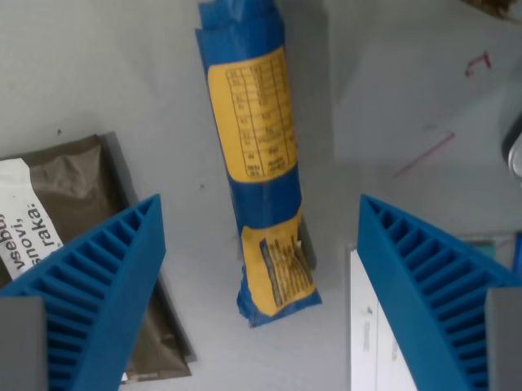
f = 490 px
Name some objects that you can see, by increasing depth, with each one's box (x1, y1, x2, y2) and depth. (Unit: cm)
1. blue and yellow wrapper: [196, 0, 321, 327], 17.9 cm
2. brown plastic package: [0, 136, 190, 381], 23.3 cm
3. brown object: [126, 294, 190, 381], 27.3 cm

